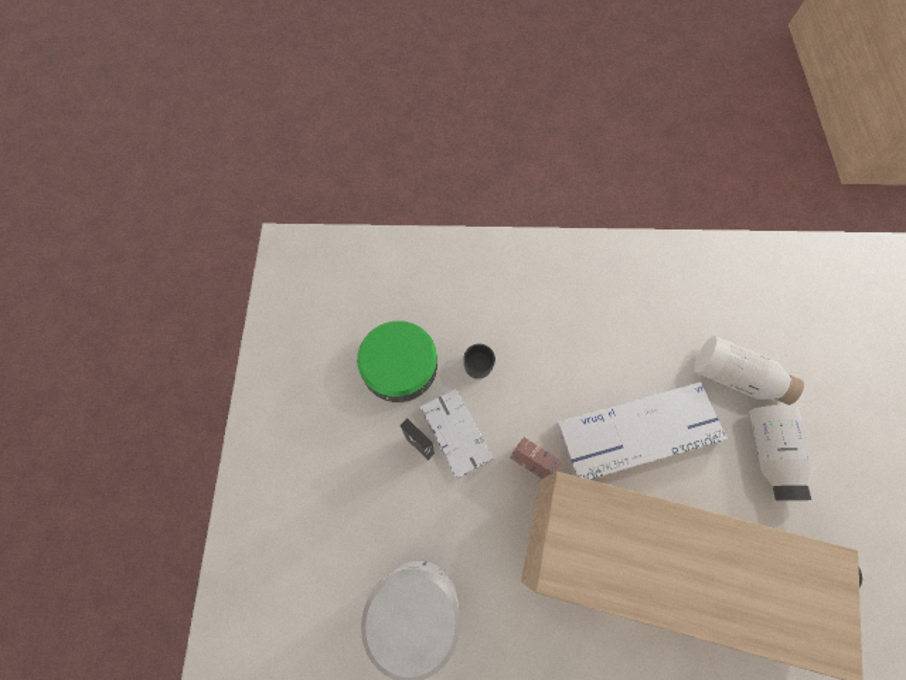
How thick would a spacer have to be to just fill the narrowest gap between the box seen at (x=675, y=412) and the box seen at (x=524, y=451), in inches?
0.7 in
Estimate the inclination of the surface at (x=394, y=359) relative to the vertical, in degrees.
90 degrees
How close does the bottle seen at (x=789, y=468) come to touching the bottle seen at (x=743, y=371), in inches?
0.2 in
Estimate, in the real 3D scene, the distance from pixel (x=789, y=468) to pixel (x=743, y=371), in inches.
3.9 in
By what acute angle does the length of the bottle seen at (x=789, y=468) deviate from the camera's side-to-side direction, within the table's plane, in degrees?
89 degrees
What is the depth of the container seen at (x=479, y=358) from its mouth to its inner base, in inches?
0.8 in
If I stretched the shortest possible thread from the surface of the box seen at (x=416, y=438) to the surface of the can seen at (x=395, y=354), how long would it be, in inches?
1.3 in
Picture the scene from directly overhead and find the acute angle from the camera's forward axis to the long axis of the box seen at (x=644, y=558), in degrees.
77 degrees
